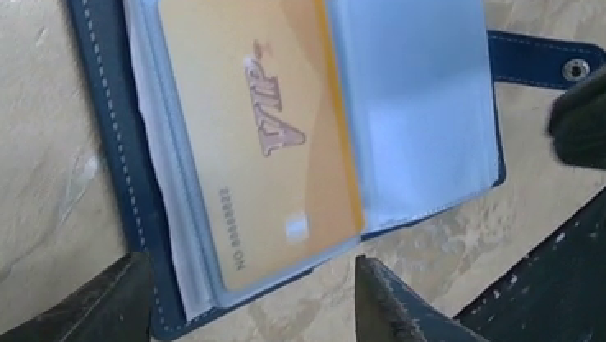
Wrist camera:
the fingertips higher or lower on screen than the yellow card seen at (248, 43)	lower
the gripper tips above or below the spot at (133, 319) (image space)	above
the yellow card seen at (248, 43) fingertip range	0.067 meters
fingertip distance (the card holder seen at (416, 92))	0.104 meters
